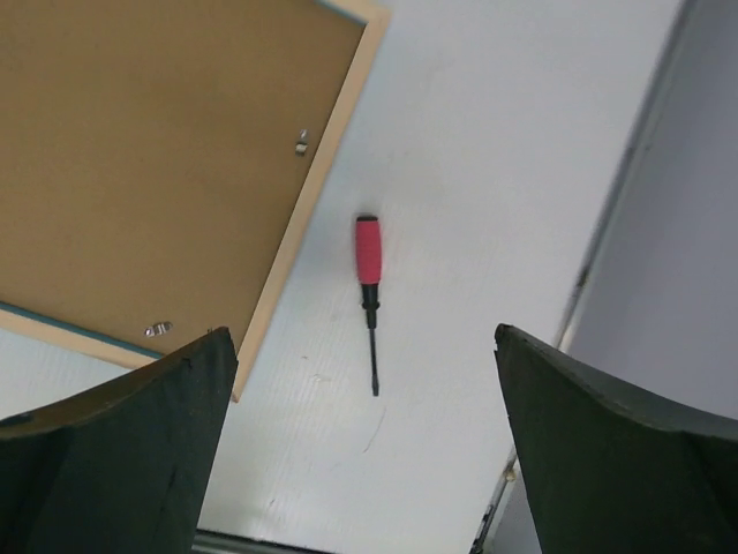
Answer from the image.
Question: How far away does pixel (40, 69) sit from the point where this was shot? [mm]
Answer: 332mm

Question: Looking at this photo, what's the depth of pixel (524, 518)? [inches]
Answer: 18.1in

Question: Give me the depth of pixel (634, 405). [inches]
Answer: 3.3in

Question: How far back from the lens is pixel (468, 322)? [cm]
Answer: 42.3cm

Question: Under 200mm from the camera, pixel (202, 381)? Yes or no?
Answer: yes

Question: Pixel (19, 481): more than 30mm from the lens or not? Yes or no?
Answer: yes

